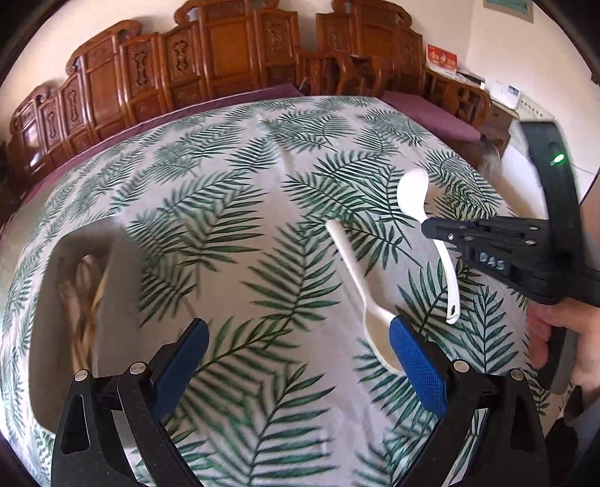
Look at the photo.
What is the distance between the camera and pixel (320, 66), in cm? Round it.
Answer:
65 cm.
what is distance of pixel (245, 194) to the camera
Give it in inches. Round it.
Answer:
10 in.
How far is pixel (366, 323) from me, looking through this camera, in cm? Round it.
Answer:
17 cm.
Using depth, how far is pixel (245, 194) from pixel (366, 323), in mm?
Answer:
193 mm.
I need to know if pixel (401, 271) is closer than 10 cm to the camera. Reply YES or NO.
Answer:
NO.
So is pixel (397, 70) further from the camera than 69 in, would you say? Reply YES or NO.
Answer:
NO.
